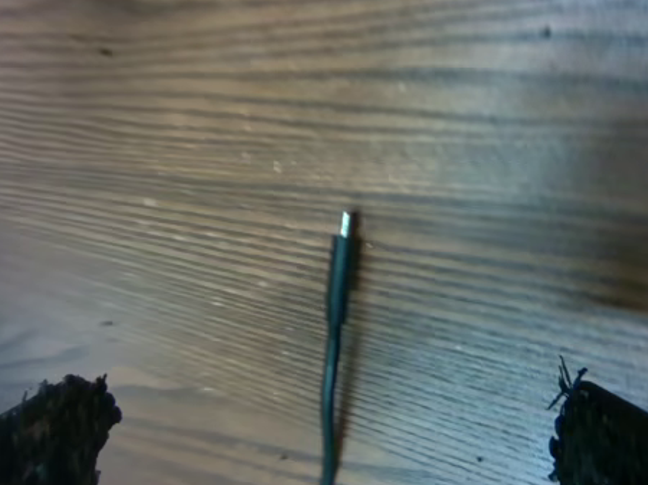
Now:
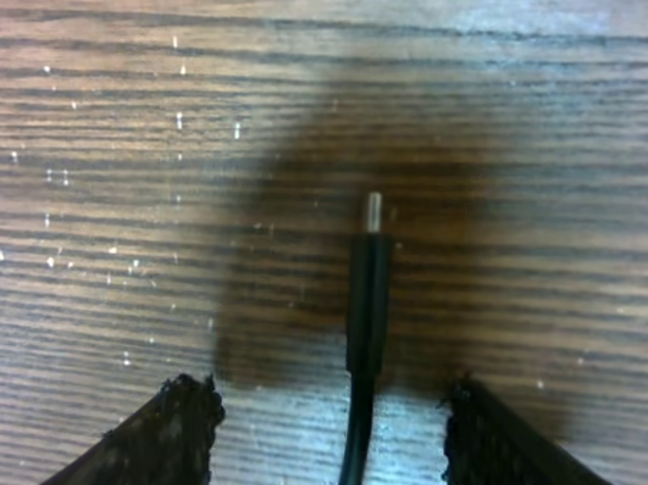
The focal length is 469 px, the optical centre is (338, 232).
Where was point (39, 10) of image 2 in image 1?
[178, 90]
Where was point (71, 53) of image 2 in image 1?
[193, 116]
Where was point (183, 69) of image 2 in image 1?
[251, 128]
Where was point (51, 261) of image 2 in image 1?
[180, 238]
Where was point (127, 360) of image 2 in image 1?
[218, 303]
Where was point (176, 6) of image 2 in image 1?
[247, 90]
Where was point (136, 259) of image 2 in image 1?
[224, 241]
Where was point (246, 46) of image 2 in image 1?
[285, 116]
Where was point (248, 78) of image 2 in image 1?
[286, 135]
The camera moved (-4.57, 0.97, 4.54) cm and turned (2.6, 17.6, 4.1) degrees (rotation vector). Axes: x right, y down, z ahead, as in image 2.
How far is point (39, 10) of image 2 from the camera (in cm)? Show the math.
In image 1: (178, 90)
Lens distortion: small
Corrected for the turn = (178, 90) rotated by (-2.6, -17.6, -4.1) degrees = (-16, 109)
Shift in y = 109 − 10 = 99 px
Pixels from centre = 109 − 232 = -123 px
Depth = (focal length × move down − pixels from centre × move ahead) ÷ shift = (469 × 0.97 − (-123) × 4.54) ÷ 99 = (454.93 − (-558.42)) ÷ 99 = 1013.35 ÷ 99 = 10.2 cm
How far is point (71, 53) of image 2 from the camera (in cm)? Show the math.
In image 1: (193, 116)
Lens distortion: small
Corrected for the turn = (193, 116) rotated by (-2.6, -17.6, -4.1) degrees = (6, 139)
Shift in y = 139 − 53 = 86 px
Pixels from centre = 139 − 232 = -93 px
Depth = (focal length × move down − pixels from centre × move ahead) ÷ shift = (469 × 0.97 − (-93) × 4.54) ÷ 86 = (454.93 − (-422.22)) ÷ 86 = 877.15 ÷ 86 = 10.2 cm
